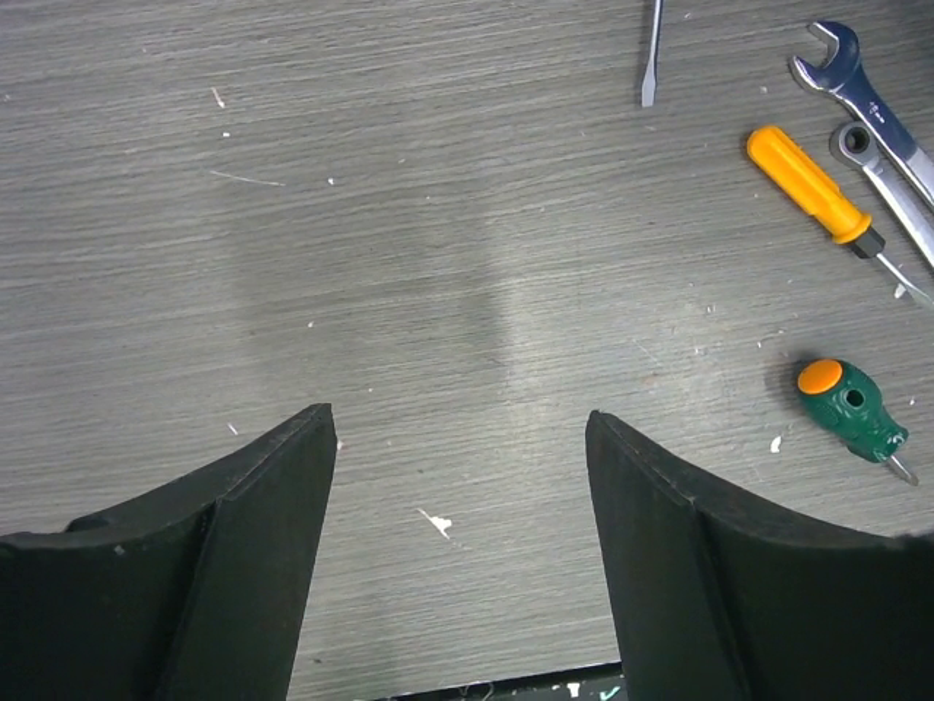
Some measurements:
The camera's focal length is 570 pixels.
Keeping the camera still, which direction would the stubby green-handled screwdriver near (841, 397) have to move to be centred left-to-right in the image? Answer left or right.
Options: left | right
left
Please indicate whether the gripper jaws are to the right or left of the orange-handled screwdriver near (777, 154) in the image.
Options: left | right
left
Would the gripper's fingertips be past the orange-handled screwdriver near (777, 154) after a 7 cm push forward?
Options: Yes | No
No
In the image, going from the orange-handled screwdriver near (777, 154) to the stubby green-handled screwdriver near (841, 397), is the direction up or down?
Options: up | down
down
